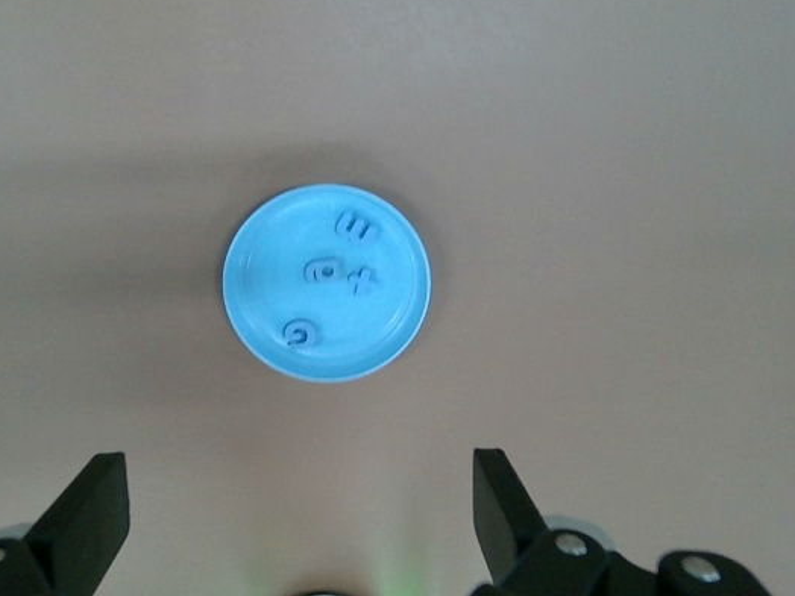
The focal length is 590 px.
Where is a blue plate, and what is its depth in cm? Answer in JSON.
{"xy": [326, 266], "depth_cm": 57.1}
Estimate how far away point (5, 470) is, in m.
0.640
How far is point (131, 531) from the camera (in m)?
0.661
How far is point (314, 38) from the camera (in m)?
0.519
